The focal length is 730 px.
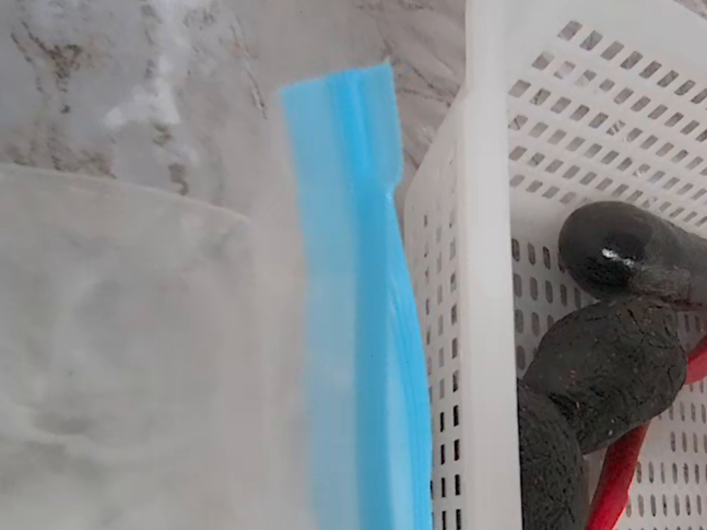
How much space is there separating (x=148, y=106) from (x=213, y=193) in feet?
0.106

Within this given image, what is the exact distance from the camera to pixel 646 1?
0.259m

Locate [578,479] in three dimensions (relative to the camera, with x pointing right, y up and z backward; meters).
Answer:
(0.084, -0.075, -0.257)

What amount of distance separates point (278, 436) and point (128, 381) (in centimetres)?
5.2

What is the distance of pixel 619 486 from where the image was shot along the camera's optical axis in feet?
1.029

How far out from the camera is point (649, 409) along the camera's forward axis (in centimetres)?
29.2

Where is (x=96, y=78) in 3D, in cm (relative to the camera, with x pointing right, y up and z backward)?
(-7.9, 5.2, -27.7)

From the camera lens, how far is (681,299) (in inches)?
13.67

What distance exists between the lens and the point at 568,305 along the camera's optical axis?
1.163 ft

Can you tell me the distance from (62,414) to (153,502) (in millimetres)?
36

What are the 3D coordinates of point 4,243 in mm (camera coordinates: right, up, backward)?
(-100, 2, -248)

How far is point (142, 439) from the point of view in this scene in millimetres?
248

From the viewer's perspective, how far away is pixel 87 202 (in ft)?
0.865

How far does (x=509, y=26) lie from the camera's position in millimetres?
255

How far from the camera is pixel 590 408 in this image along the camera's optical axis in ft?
0.915

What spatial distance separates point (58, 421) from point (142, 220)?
2.66 inches

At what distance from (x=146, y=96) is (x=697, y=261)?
247 millimetres

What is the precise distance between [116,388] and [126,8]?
12.2 cm
